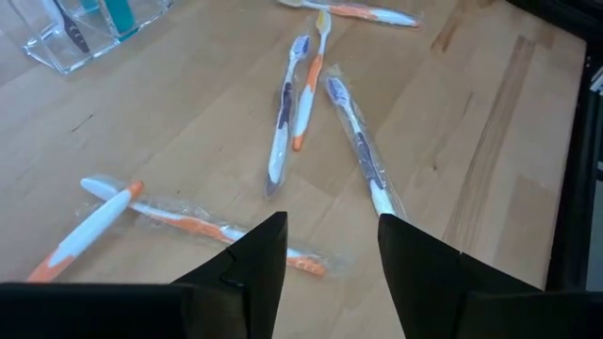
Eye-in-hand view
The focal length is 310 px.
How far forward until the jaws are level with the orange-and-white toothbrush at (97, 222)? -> 8.4 cm
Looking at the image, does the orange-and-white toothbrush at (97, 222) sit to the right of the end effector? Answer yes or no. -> No
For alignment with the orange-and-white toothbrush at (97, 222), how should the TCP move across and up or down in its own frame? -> Left 15.1 cm and down 4.6 cm
